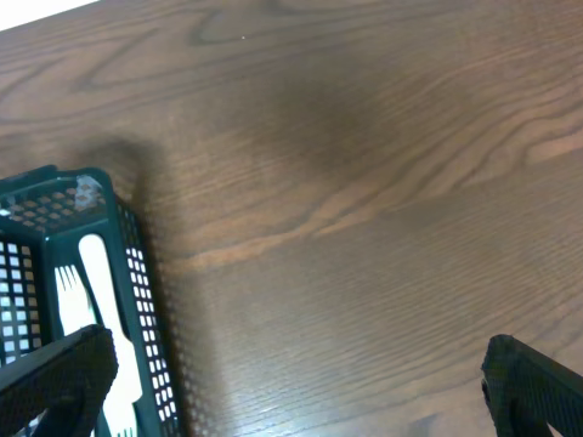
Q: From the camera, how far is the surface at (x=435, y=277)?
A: 364mm
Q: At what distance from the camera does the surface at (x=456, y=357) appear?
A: 347mm
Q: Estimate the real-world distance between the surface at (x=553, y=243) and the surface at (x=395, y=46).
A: 257mm
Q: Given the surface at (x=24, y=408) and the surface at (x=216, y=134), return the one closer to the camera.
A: the surface at (x=24, y=408)
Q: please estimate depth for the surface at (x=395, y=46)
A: 426mm
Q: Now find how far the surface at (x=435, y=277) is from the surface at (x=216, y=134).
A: 260mm
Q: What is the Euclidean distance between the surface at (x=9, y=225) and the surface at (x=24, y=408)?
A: 343mm
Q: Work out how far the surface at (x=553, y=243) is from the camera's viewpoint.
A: 364mm
